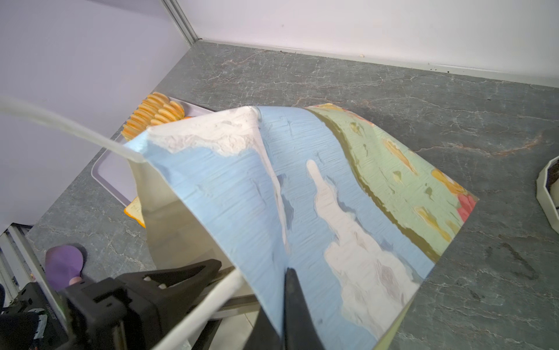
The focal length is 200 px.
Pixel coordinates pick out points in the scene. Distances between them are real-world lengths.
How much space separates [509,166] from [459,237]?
0.13 m

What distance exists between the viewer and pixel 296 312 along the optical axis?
0.06 meters

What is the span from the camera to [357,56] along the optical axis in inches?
18.20

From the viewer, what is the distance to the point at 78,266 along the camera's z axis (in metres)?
0.40

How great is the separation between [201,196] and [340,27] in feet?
1.67

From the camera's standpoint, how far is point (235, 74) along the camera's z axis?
1.809 ft

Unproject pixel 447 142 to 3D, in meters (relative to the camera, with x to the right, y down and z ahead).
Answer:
(0.275, -0.039, 0.326)

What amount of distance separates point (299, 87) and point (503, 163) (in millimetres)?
378

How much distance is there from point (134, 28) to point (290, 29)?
0.47 metres

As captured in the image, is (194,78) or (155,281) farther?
(194,78)

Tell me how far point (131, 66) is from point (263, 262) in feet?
2.50

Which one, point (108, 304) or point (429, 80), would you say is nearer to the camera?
point (108, 304)

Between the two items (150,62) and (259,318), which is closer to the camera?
(259,318)

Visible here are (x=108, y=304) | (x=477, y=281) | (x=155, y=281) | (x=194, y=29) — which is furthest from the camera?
(x=194, y=29)

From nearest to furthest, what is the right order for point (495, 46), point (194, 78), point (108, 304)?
point (108, 304) → point (495, 46) → point (194, 78)

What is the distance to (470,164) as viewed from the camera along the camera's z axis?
30.4 centimetres

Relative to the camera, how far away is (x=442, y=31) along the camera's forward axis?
14.38 inches

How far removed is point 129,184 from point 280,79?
435 mm

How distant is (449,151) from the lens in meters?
0.32

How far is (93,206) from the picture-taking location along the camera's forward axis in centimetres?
46.8

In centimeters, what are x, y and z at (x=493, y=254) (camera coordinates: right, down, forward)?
(27.0, 10.5, 25.2)

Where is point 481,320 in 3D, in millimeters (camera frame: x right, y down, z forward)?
(232, 167, 229)

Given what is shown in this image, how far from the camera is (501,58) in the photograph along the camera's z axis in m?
0.35
